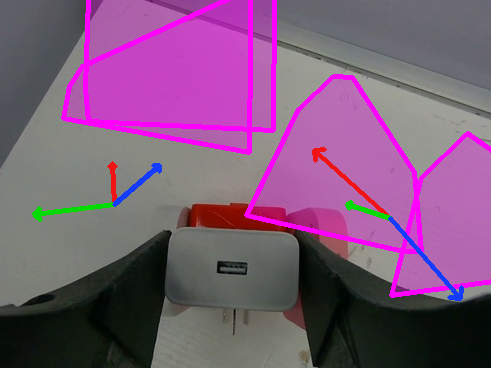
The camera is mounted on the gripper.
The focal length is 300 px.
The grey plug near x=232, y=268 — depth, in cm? 11.2 cm.
